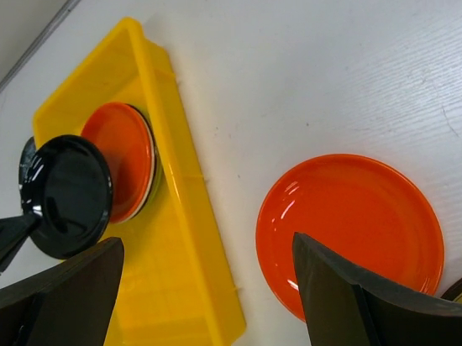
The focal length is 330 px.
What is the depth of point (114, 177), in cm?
42.2
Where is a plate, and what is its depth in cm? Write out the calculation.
Location: (358, 206)
Edge pixels: (256, 249), (434, 213)
Size in pixels = sqrt((434 - 256)^2 + (249 - 213)^2) = 182 px
True size: about 14.7 cm
Depth = focal length * true size / size in pixels = 330 * 14.7 / 182 = 26.7 cm
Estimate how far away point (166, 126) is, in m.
0.333
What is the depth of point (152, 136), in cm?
38.2
